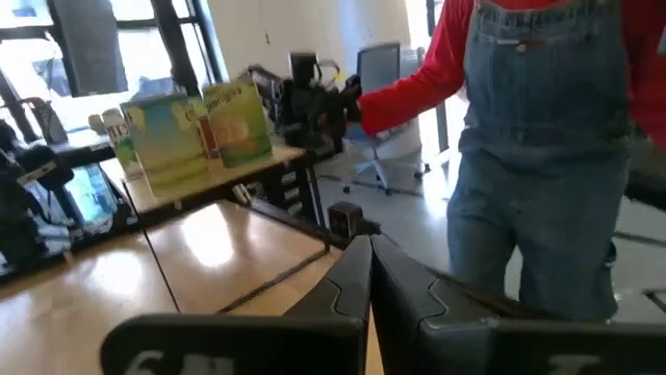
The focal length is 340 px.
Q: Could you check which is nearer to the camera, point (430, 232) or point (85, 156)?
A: Pretty sure it's point (85, 156).
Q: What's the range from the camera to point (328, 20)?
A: I'd say 117.8 in.
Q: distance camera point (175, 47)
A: I'd say 25.8 in.
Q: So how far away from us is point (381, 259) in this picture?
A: That's 3.4 in.
